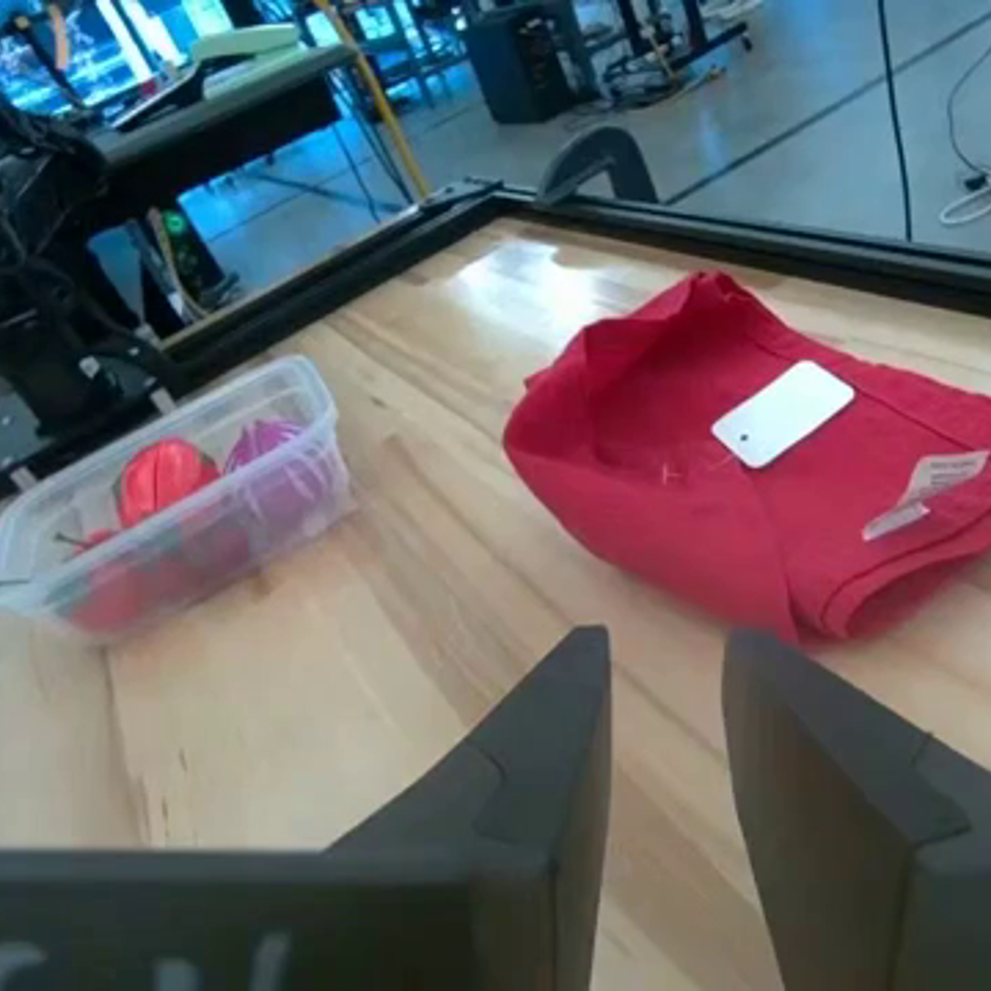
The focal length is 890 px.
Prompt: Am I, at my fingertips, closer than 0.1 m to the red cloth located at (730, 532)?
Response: Nope

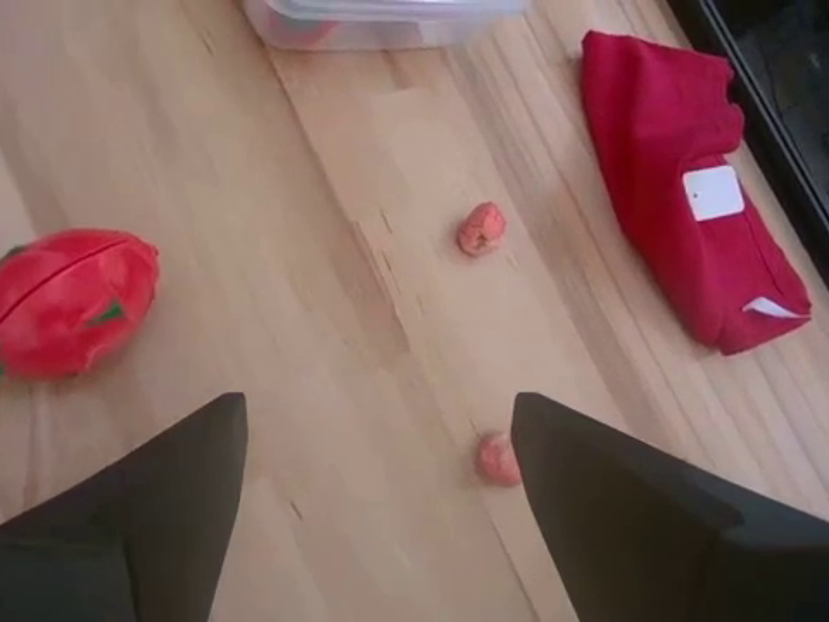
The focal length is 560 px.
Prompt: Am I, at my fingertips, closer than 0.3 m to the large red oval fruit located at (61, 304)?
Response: Yep

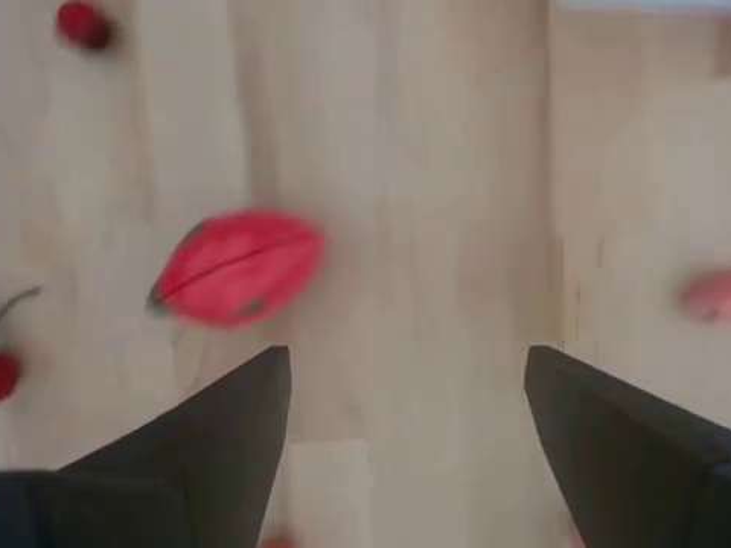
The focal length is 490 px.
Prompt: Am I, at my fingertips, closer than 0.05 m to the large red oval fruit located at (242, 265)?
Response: Nope

